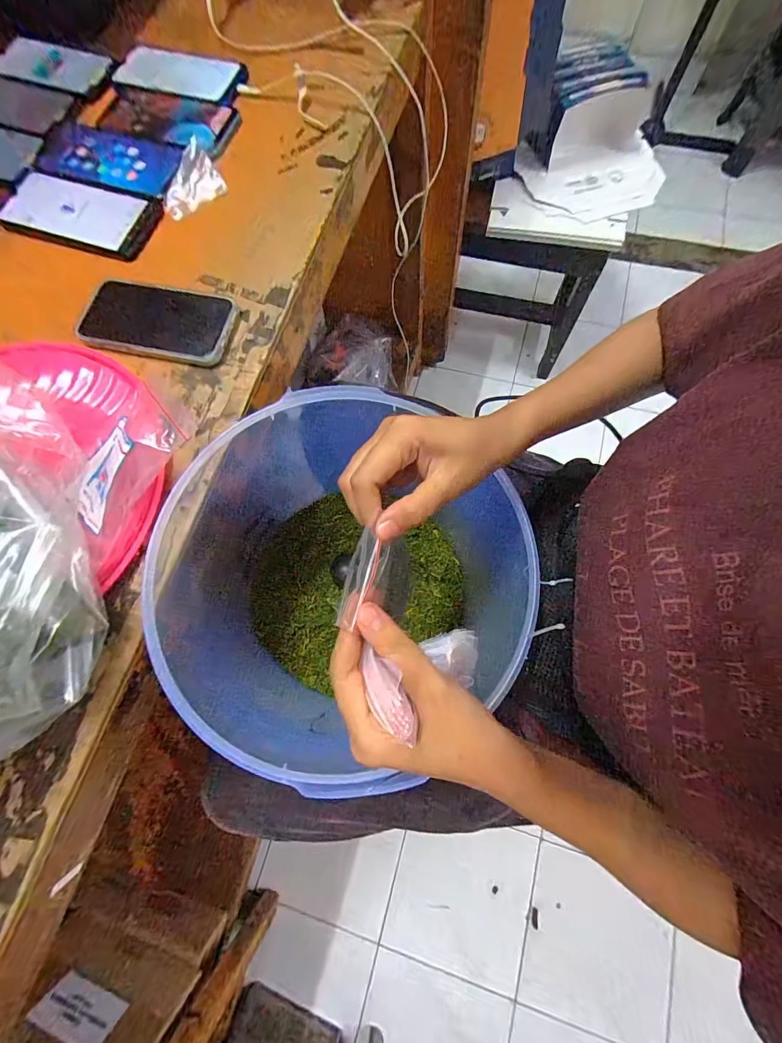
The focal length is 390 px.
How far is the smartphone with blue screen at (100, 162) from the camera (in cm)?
43.3
